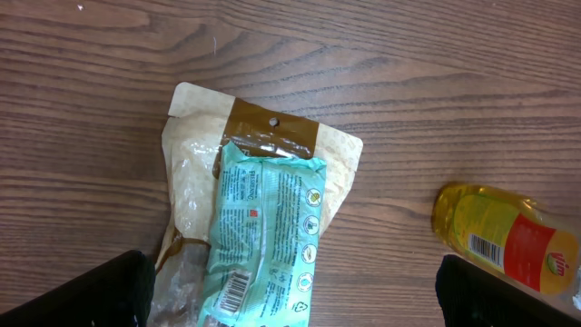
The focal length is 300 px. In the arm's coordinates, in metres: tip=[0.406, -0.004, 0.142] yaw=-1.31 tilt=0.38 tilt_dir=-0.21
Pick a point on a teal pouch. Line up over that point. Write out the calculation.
Teal pouch: pixel (259, 277)
Where the gripper would land: (262, 195)
Error right in the image ≈ -0.002 m
Error up in the image ≈ -0.055 m
Image right, in the arm's axes = (cos(yaw), sin(yaw)) = (cos(-1.31), sin(-1.31)) = (0.258, -0.966)
Image up, in the arm's axes = (-sin(yaw), cos(yaw)) = (0.966, 0.258)
Move = error right × image right + error up × image up = -0.002 × (0.258, -0.966) + (-0.055) × (0.966, 0.258) = (-0.054, -0.012) m
New position = tip + move = (0.406, -0.004) + (-0.054, -0.012) = (0.352, -0.016) m
Length of the move = √((-0.054)² + (-0.012)²) = 0.055 m
Already lined up (within 0.02 m)? 0.055 ≥ 0.02, so no
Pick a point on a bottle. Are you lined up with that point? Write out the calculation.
Bottle: pixel (491, 223)
Where the gripper would land: (262, 195)
Error right in the image ≈ 0.167 m
Error up in the image ≈ -0.024 m
Image right, in the arm's axes = (cos(yaw), sin(yaw)) = (cos(-1.31), sin(-1.31)) = (0.258, -0.966)
Image up, in the arm's axes = (-sin(yaw), cos(yaw)) = (0.966, 0.258)
Move = error right × image right + error up × image up = 0.167 × (0.258, -0.966) + (-0.024) × (0.966, 0.258) = (0.020, -0.168) m
New position = tip + move = (0.406, -0.004) + (0.020, -0.168) = (0.426, -0.172) m
Length of the move = √(0.020² + (-0.168)²) = 0.169 m
Lined up (within 0.02 m)? 0.169 ≥ 0.02, so no
